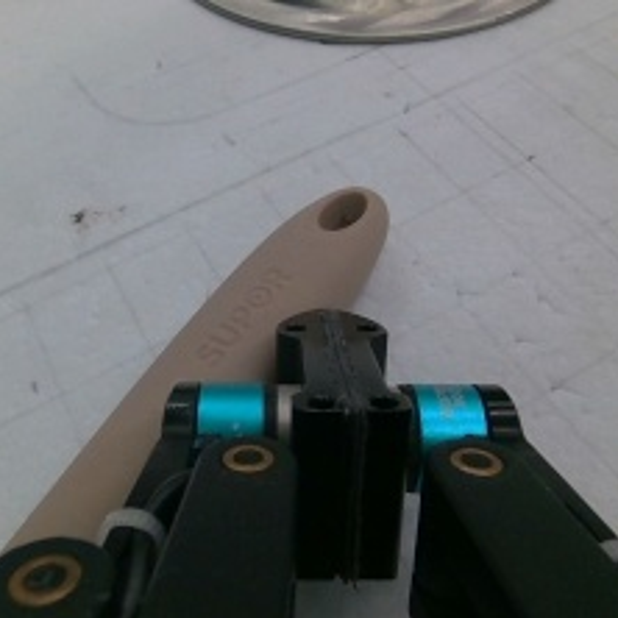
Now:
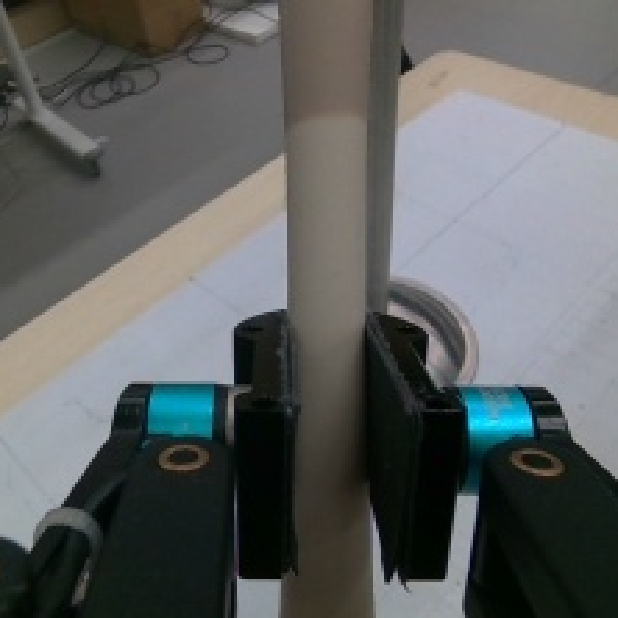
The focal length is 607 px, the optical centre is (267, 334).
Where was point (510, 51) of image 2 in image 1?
out of view
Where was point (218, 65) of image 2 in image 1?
out of view
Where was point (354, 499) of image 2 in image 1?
moved
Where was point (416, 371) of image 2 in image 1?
on the gripper
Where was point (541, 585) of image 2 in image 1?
on the gripper
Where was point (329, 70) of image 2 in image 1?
out of view
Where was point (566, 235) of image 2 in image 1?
out of view
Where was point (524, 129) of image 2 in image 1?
out of view
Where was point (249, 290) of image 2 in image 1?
out of view
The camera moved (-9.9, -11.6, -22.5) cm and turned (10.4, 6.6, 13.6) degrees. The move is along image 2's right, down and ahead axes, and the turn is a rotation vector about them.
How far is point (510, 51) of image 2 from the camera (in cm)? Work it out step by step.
Same point in image 1: out of view, so can't triangulate
Estimated depth ≈ 201.5 cm
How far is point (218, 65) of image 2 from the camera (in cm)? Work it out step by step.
Same point in image 1: out of view, so can't triangulate
Estimated depth ≈ 217.8 cm
